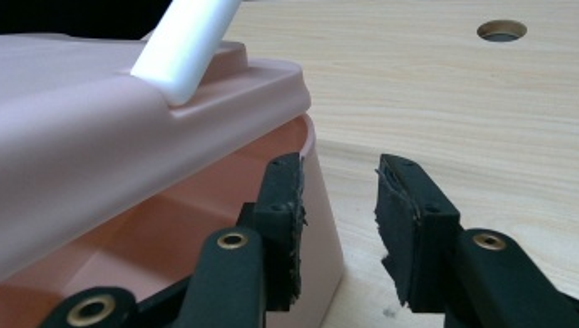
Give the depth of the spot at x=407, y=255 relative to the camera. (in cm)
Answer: 7.9 centimeters
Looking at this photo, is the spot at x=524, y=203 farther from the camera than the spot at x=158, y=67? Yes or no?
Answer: yes
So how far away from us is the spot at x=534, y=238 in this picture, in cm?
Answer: 22.7 centimeters
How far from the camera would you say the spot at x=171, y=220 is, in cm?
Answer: 31.2 centimeters
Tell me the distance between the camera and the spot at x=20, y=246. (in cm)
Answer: 7.5 centimeters
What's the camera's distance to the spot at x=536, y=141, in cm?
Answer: 27.6 centimeters
